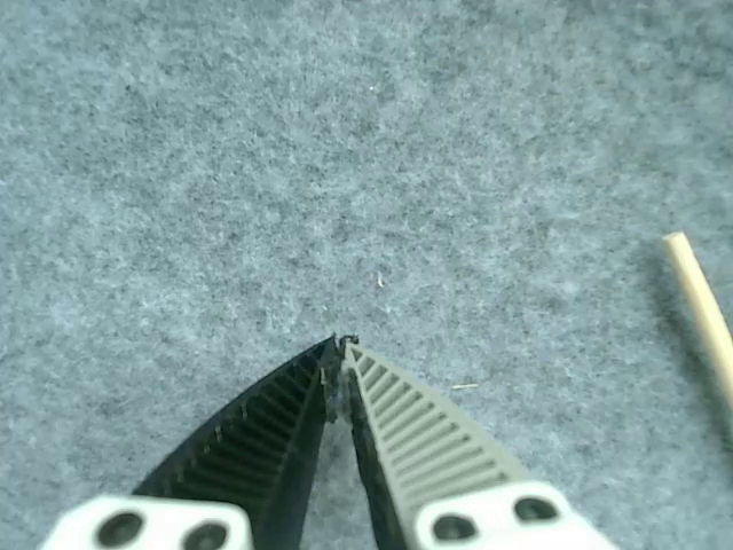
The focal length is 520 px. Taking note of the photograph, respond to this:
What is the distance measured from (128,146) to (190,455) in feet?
0.258

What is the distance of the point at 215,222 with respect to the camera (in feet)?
0.417

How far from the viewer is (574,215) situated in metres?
0.121

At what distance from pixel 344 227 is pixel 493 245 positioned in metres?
0.036

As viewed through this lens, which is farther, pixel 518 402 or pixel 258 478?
pixel 518 402

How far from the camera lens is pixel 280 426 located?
0.319ft

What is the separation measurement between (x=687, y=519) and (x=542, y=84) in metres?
0.115

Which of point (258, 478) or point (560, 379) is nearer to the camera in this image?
point (258, 478)

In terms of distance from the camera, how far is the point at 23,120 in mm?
127

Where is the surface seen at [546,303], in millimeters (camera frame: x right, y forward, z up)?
(43, 125, -7)

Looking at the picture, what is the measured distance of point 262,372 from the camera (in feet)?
0.426

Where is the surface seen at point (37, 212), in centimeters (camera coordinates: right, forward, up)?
(-8.3, 13.0, 1.6)

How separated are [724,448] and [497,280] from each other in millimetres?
71

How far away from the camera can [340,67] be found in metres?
0.120

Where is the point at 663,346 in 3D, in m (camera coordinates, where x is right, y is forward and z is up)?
(0.072, 0.125, -0.017)

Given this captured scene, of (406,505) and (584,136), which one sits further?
(584,136)

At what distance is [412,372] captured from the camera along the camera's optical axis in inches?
5.02

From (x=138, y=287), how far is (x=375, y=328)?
0.199 ft

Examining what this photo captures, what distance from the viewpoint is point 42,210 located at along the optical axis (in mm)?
130

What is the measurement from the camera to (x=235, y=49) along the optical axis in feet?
0.398
